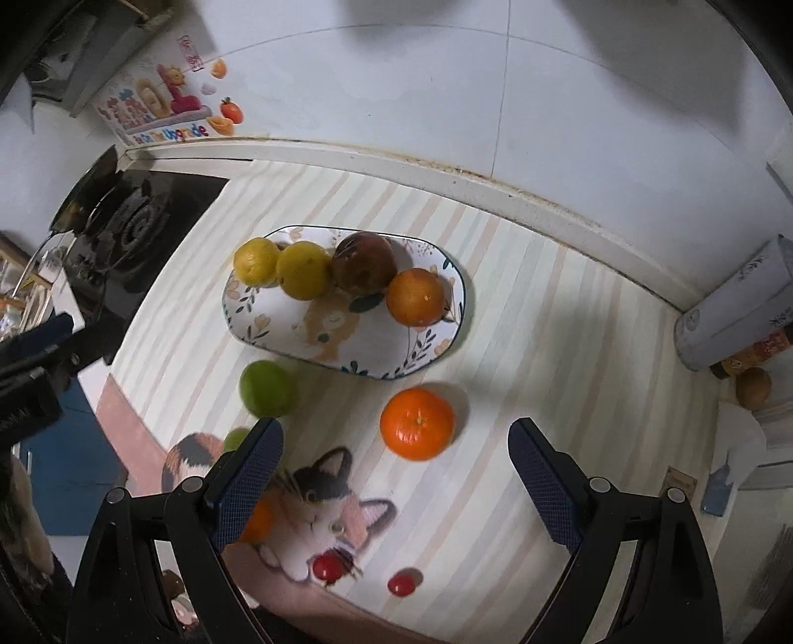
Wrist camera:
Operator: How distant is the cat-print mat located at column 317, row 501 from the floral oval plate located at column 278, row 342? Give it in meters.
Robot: 0.169 m
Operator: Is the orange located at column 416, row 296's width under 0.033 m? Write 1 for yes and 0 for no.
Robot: 0
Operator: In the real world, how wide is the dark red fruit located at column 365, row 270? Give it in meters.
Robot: 0.061 m
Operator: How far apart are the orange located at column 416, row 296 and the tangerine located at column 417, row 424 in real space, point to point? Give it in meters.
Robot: 0.109 m
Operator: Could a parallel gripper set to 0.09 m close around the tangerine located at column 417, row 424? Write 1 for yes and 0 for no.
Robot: 1
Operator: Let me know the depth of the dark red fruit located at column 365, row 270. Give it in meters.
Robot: 0.281 m
